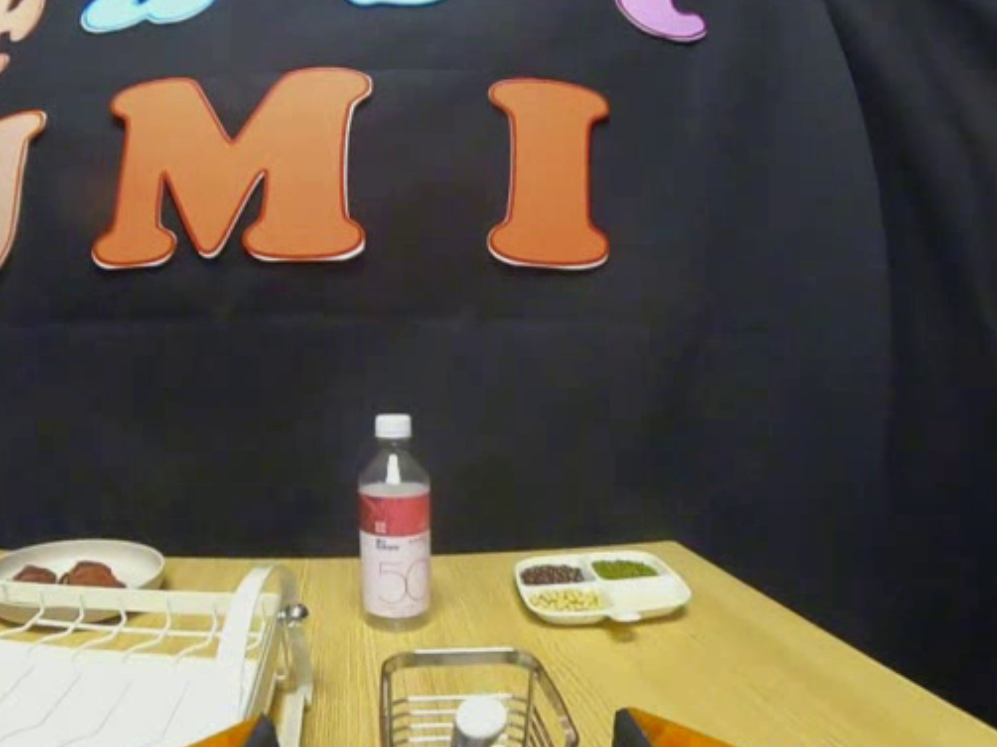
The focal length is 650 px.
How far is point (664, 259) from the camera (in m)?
0.726
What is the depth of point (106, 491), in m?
0.748
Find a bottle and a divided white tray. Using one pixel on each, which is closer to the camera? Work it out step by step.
Bottle: at (396, 519), depth ≈ 47.9 cm
Divided white tray: at (602, 585), depth ≈ 54.1 cm
Compare the depths: 47.9 < 54.1
Closer: bottle
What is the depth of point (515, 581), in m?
0.576
